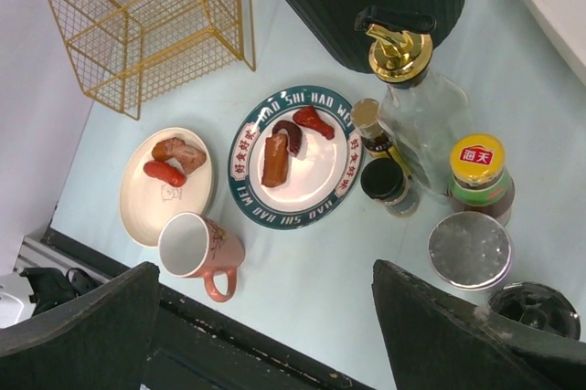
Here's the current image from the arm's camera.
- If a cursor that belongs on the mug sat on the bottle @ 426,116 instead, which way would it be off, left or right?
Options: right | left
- right
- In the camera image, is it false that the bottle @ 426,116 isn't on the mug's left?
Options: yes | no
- no
